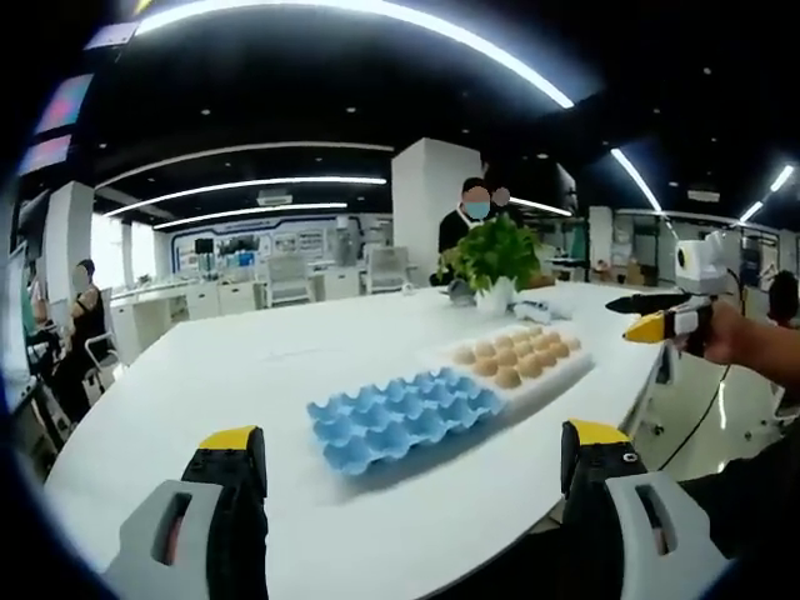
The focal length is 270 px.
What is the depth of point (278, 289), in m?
2.494
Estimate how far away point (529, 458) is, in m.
0.254
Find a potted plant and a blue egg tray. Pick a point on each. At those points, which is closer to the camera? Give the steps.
Potted plant: at (495, 259), depth ~ 79.9 cm
Blue egg tray: at (365, 428), depth ~ 28.0 cm
Comparison: 28.0 < 79.9
Answer: blue egg tray
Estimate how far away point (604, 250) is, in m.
6.238
